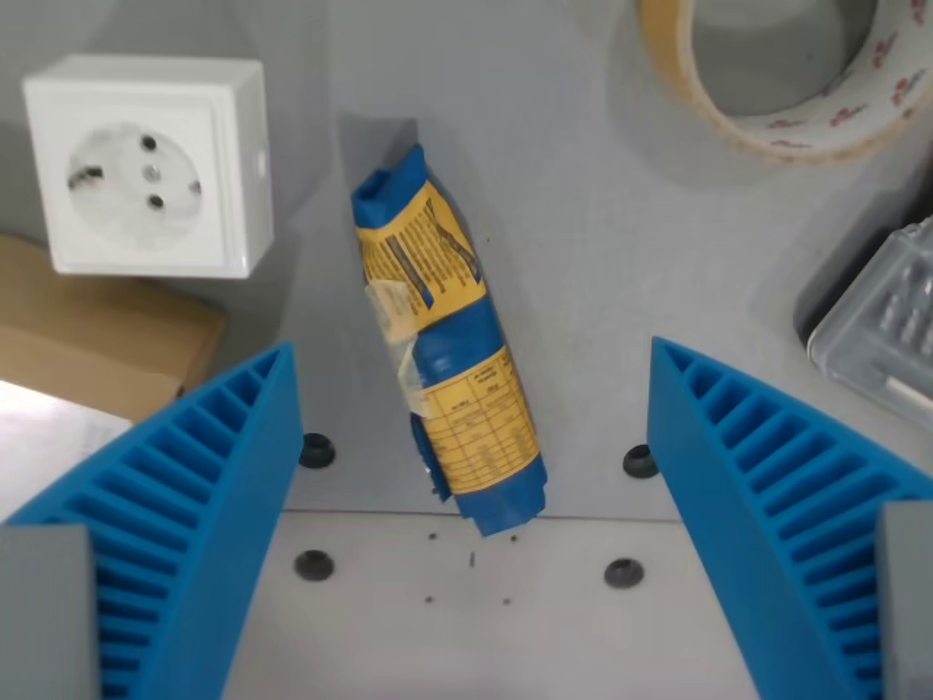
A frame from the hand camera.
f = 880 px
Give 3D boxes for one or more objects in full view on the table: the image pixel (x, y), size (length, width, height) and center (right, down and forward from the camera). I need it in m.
white power socket: [146, 165]; [0.063, 0.061, 0.047]; [-0.098, -0.061, 0.290] m
blue and yellow package: [474, 432]; [0.147, 0.043, 0.036]; [-0.006, 0.000, 0.329] m

